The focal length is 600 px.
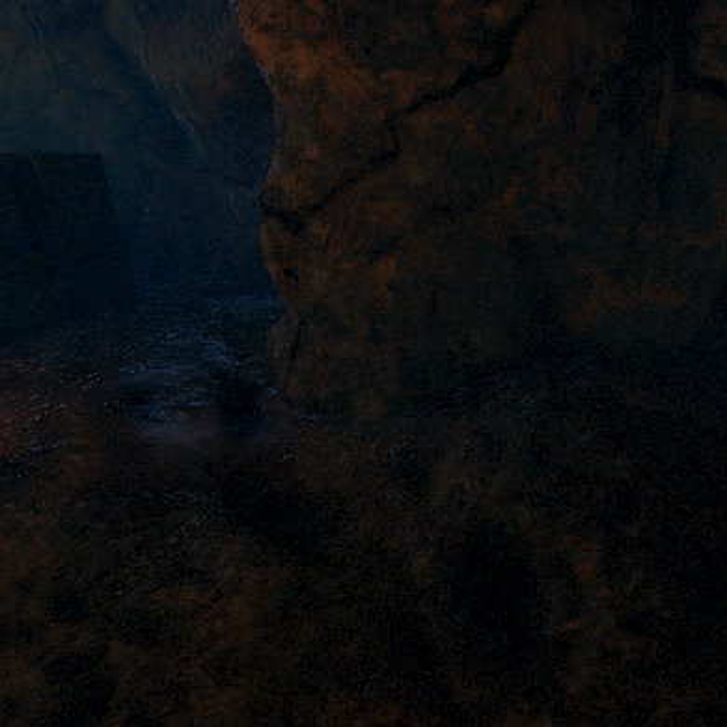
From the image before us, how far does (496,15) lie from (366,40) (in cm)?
81

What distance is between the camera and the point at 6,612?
248 centimetres

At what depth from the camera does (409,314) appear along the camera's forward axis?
3.82 metres

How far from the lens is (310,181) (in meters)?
4.01

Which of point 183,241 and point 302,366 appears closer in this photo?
point 302,366

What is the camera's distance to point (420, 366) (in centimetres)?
372

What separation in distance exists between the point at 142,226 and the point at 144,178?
0.91m

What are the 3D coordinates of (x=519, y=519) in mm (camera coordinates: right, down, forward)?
(666, 669, 2455)

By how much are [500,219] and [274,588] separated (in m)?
2.98

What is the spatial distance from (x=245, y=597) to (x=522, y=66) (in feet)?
11.5

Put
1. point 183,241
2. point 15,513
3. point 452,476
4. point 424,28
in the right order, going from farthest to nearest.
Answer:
point 183,241 → point 424,28 → point 15,513 → point 452,476

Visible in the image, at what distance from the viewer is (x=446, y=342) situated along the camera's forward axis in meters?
3.79

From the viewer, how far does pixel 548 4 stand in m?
3.85

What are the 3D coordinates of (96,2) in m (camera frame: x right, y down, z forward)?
(-3.64, -4.87, 8.99)

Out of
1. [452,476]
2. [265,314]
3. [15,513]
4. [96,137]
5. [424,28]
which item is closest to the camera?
[452,476]

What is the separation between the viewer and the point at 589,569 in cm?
208

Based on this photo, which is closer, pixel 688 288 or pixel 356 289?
pixel 356 289

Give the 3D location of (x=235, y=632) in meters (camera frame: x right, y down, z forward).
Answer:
(-0.50, 1.06, 2.25)

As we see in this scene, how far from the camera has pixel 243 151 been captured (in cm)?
808

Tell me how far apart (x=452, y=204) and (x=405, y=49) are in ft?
3.05

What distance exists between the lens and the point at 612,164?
4509mm

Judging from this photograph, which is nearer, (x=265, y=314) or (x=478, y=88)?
(x=478, y=88)

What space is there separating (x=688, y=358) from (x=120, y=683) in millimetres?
4229
